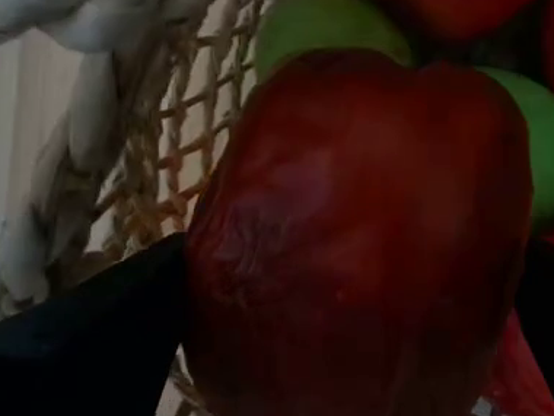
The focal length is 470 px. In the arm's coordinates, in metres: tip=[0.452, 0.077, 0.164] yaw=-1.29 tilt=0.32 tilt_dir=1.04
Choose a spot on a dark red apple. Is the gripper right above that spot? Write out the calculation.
Dark red apple: at (362, 240)
Where the gripper would land: (358, 260)
Offset right in the image ≈ 0.005 m
Offset up in the image ≈ 0.013 m
Image right, in the arm's axes = (cos(yaw), sin(yaw)) = (cos(-1.29), sin(-1.29)) = (0.277, -0.961)
Image up, in the arm's axes = (-sin(yaw), cos(yaw)) = (0.961, 0.277)
Move = offset right × image right + offset up × image up = 0.005 × (0.277, -0.961) + 0.013 × (0.961, 0.277) = (0.014, -0.001) m
Target = tip + move = (0.452, 0.077) + (0.014, -0.001) = (0.466, 0.076) m
Length of the move = √(0.014² + (-0.001)²) = 0.014 m
Lined up (within 0.02 m)? 0.014 < 0.02, so yes
